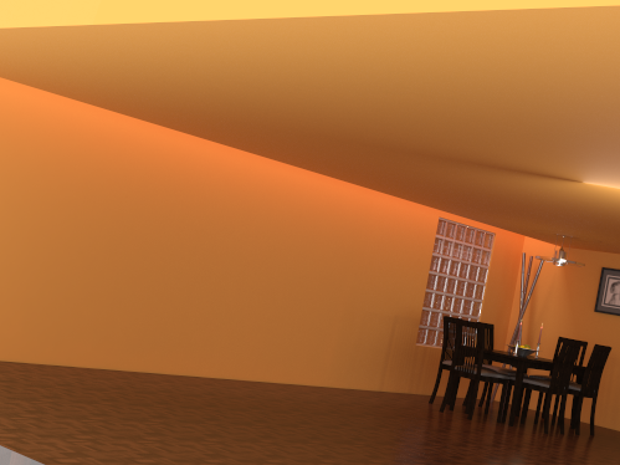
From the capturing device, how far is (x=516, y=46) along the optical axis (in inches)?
140

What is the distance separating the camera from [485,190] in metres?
7.77

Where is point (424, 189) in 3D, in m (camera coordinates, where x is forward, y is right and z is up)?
(8.41, 0.85, 0.32)

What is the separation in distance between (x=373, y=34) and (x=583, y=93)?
2.88 ft

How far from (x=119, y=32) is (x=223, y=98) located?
131 cm

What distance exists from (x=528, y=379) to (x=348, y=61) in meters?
5.84

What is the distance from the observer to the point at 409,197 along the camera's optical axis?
9218mm

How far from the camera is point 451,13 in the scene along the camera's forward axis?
3.28 m

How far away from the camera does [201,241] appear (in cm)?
830

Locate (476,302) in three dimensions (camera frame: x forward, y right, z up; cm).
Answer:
(1144, 169, -72)

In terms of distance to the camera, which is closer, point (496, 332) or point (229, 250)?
point (229, 250)

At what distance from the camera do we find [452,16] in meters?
3.32

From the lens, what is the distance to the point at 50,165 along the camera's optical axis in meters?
7.14

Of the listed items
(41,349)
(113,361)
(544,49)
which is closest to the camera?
(544,49)

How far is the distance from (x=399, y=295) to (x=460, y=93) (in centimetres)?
600

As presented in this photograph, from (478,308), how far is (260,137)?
16.9 ft

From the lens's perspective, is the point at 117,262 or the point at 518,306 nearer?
the point at 117,262

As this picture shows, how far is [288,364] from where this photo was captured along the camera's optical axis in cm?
924

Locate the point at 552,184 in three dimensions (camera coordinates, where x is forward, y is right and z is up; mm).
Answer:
(6803, 1448, 286)

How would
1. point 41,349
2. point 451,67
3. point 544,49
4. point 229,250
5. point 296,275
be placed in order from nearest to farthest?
point 544,49
point 451,67
point 41,349
point 229,250
point 296,275

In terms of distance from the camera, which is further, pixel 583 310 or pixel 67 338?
pixel 583 310

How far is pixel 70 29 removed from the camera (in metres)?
4.49

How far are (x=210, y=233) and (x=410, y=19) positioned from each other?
5.09m
